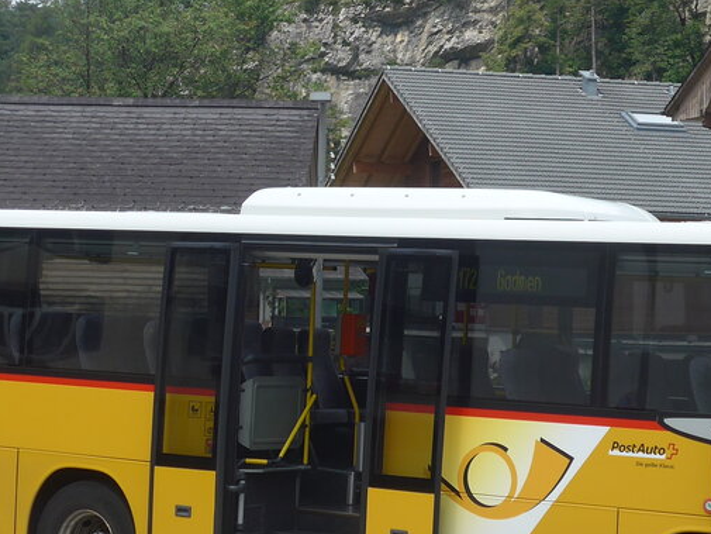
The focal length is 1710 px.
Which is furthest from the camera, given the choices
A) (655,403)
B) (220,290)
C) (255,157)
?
(255,157)

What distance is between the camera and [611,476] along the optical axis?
35.0 ft

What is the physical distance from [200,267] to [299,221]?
2.78 feet

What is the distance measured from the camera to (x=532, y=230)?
36.8 feet

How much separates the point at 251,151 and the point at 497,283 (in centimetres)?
2804

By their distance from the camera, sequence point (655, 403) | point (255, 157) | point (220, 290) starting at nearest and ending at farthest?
point (655, 403) → point (220, 290) → point (255, 157)

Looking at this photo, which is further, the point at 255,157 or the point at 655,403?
the point at 255,157

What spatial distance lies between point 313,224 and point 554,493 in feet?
8.91

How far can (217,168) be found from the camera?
3865cm

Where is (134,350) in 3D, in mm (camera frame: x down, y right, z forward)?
(621, -1642, 12922)

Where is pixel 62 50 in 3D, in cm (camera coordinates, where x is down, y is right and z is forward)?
(-968, -1301, 7769)

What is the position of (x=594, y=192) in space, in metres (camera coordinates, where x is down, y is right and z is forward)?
(-2.06, 6.58, 46.62)

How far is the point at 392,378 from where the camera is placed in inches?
455

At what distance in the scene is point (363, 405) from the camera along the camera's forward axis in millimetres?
12041

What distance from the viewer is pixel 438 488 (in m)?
11.2

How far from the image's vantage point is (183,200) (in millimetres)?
37920

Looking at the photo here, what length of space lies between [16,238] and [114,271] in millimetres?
1093

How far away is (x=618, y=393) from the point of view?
10725 millimetres

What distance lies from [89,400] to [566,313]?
4.11 meters

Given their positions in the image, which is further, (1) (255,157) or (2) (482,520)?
(1) (255,157)

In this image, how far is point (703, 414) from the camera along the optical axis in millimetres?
10354

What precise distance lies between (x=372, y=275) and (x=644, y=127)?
39.3 m
